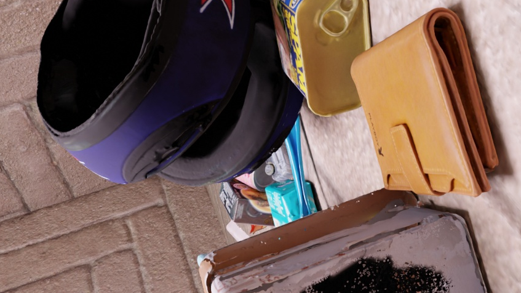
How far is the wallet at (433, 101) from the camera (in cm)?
36.8
